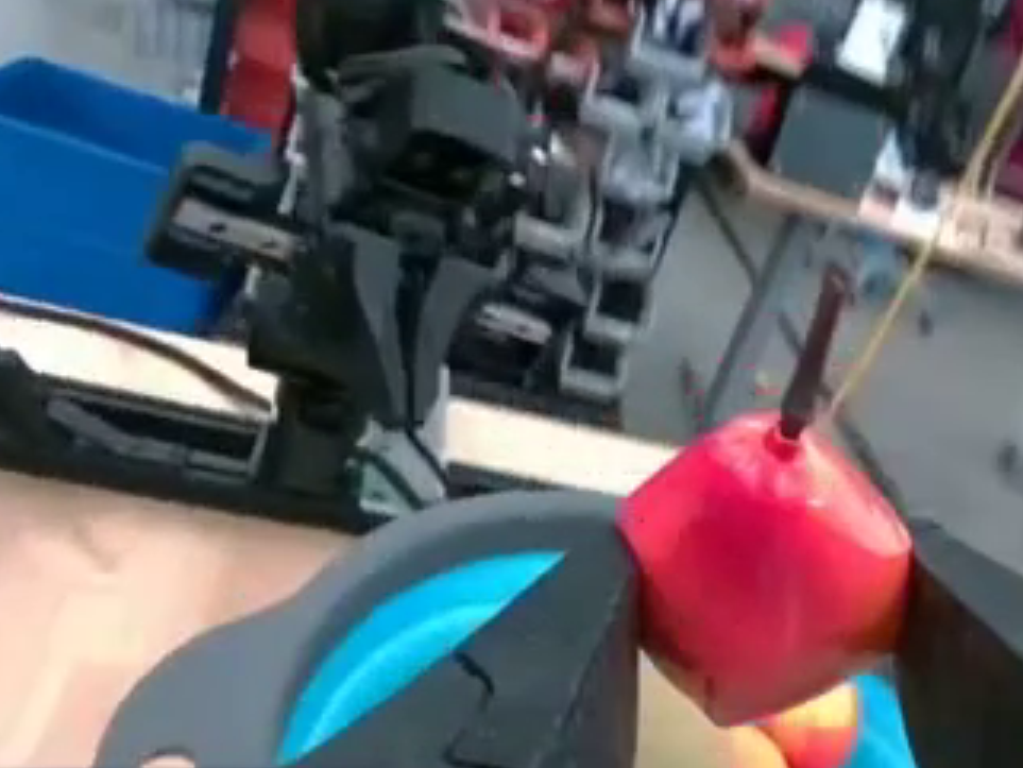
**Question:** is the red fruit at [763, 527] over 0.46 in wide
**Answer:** Yep

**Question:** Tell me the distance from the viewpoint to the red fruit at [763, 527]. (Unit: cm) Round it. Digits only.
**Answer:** 9

